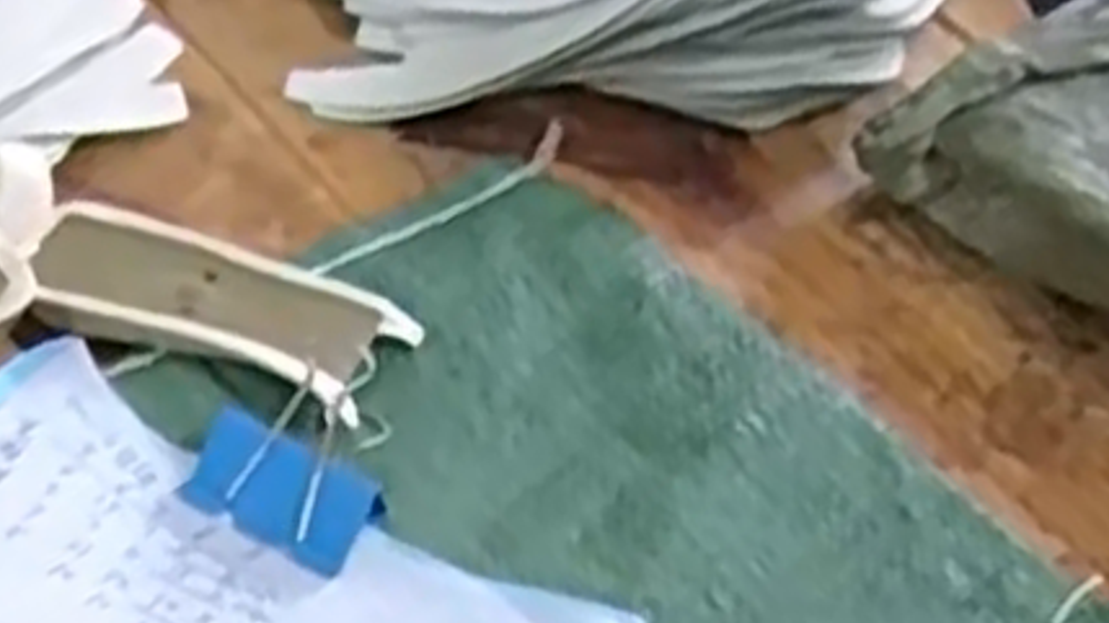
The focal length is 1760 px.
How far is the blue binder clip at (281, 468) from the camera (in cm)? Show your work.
Edges: (213, 420), (383, 514)
True span ≈ 5.4 cm
Span in the image = √((383 − 213)² + (514 − 420)²) = 194 px
Distance from the camera = focal length × true span ÷ span in the image = 1760 × 5.4 ÷ 194 = 49.0 cm
